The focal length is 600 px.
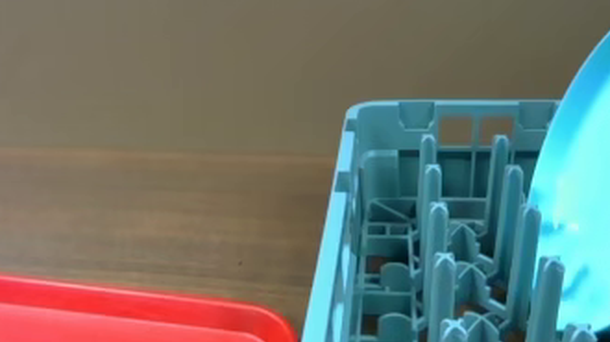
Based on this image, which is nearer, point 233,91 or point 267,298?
point 267,298

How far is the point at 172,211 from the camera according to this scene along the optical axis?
1.804ft

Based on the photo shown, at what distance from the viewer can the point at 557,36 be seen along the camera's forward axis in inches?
21.23

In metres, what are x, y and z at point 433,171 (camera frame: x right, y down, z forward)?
(0.082, 0.000, 0.379)

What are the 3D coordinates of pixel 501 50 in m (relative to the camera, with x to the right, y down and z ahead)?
(0.186, -0.113, 0.555)

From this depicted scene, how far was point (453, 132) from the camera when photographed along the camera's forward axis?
0.483 metres

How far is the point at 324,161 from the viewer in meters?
0.627

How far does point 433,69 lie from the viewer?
57.6 cm

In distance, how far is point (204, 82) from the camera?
0.631 meters

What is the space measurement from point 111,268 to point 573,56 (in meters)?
0.445

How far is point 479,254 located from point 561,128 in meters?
0.104

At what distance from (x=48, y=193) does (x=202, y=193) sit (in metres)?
0.153

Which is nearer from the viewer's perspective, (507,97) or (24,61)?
(507,97)

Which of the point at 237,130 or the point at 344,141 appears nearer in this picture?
the point at 344,141

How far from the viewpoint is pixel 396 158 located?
1.606 ft

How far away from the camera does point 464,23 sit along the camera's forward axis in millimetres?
552

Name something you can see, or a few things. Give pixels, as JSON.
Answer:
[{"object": "rack", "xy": [490, 307]}]

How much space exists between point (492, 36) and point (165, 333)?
0.386m
